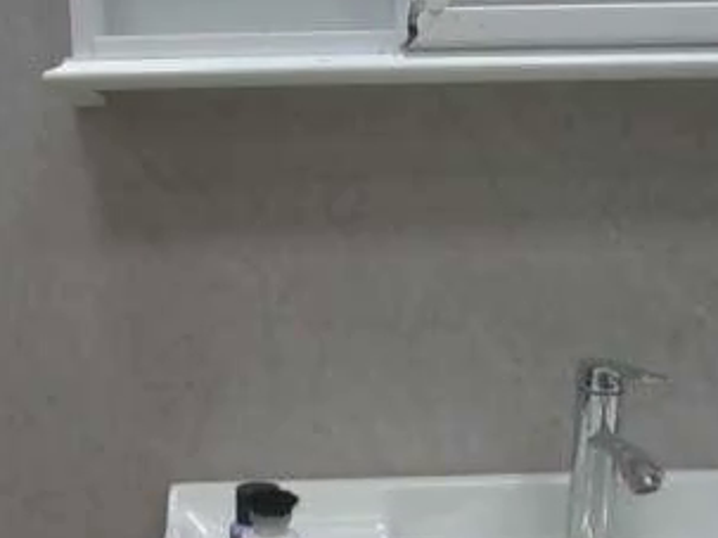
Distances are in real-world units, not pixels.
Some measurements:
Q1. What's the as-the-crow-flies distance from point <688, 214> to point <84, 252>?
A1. 57.7 centimeters

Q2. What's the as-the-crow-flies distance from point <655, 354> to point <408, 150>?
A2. 31.3 centimeters

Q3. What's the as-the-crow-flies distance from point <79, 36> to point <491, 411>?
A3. 51.0 centimeters

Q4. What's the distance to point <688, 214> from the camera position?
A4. Maybe 93.4 centimeters.

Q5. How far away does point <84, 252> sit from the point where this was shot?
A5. Point <84, 252> sits about 87.3 centimeters away.

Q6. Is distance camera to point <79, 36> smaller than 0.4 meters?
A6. No

